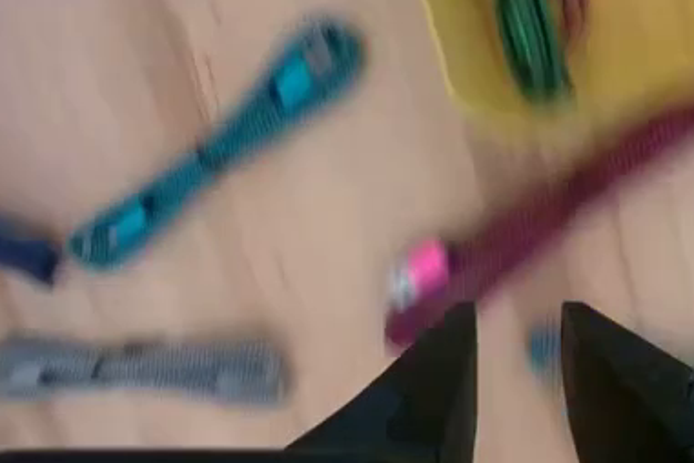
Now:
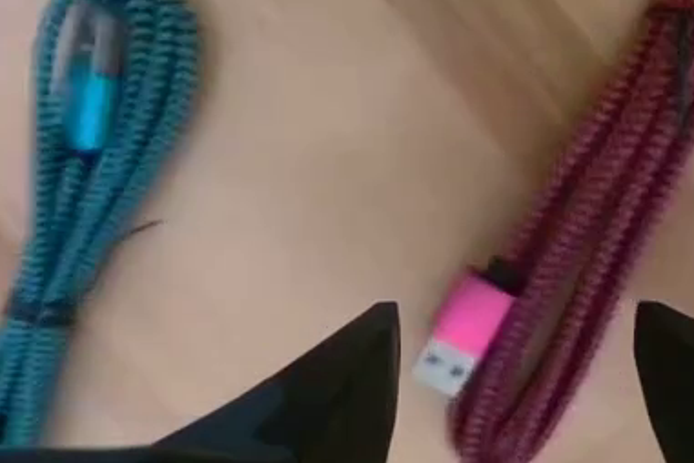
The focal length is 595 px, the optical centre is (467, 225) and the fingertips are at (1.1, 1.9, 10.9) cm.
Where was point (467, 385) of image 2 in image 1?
[413, 297]
